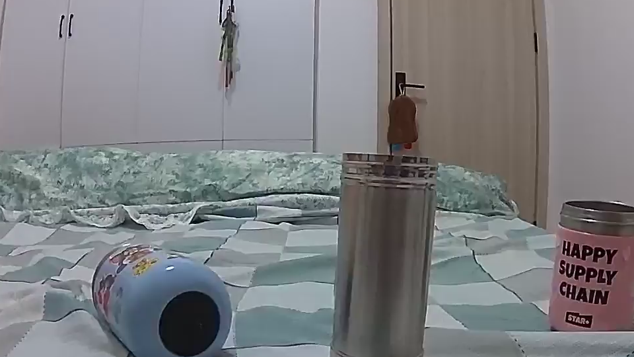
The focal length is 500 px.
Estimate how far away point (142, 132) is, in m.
2.225
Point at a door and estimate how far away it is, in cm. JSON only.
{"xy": [463, 57], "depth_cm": 230.1}
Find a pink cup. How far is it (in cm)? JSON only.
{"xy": [599, 267], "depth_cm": 34.7}
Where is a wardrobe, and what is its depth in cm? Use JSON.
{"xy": [160, 4], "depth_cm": 213.5}
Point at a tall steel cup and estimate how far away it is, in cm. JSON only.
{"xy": [381, 269], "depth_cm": 30.4}
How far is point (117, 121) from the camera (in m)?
2.207
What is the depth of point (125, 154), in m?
1.294
